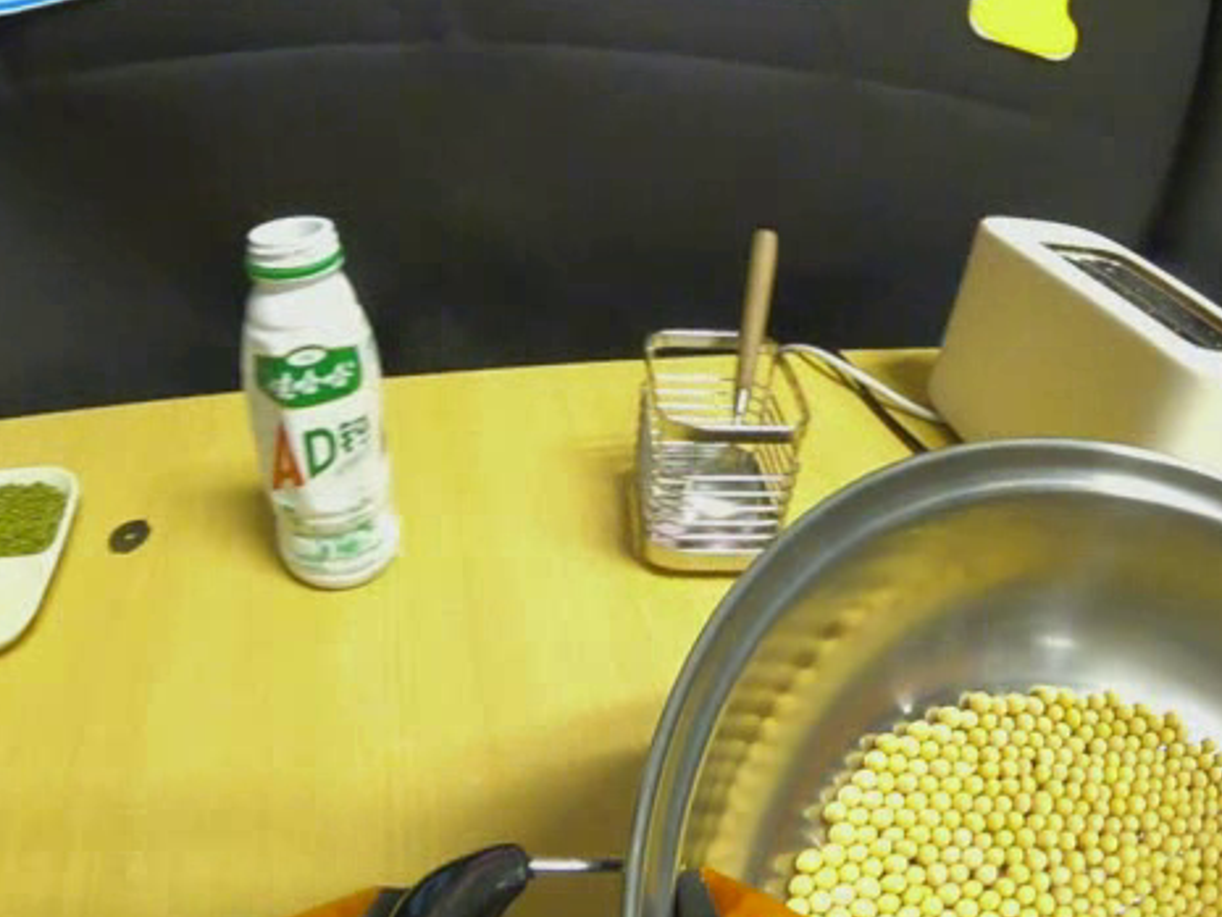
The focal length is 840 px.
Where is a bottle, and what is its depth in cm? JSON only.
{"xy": [308, 332], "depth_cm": 34.3}
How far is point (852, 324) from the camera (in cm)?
74.7
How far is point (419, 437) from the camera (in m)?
0.55
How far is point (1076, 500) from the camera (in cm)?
20.3
